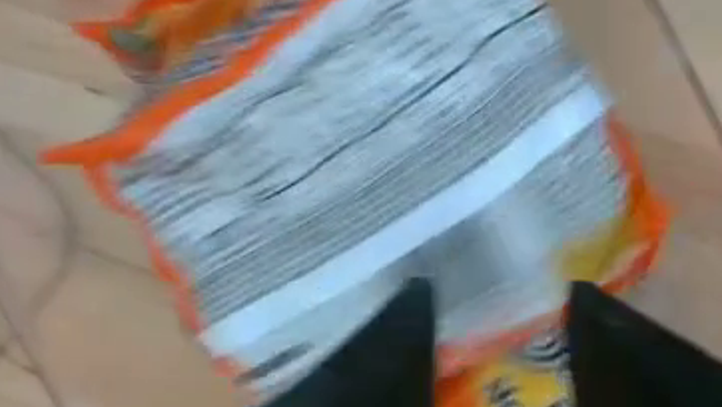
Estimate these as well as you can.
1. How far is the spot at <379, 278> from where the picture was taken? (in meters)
0.156
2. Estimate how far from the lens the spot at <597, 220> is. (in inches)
5.7
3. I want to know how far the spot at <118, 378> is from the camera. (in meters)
0.243
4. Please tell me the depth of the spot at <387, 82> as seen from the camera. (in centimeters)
15.7
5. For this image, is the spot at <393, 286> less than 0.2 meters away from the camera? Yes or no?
Yes
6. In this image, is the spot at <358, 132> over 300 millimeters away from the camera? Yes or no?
No
